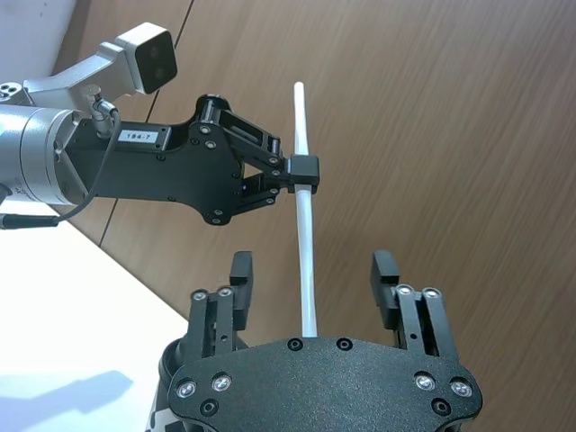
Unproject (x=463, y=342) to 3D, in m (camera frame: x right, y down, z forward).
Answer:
(0.182, 0.132, 0.365)

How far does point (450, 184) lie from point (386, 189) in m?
0.07

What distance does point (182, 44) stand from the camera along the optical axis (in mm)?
693

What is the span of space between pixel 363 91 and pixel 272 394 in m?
0.44

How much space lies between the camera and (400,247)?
408 millimetres

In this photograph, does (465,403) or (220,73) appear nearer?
(465,403)

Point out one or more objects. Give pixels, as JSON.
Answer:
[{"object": "straw", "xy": [305, 234]}]

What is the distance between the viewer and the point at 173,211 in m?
0.59

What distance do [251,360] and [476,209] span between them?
339 mm

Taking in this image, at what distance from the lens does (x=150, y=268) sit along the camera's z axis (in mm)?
595

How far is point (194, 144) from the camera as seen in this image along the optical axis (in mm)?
195

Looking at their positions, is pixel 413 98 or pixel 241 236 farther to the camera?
pixel 241 236

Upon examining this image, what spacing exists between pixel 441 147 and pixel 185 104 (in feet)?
1.53

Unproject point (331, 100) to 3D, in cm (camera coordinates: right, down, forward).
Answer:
(5.9, -16.1, 49.2)

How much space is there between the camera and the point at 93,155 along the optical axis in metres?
0.20

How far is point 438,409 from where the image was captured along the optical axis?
10.3 cm

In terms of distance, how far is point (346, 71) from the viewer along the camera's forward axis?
489 millimetres

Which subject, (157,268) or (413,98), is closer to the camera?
(413,98)
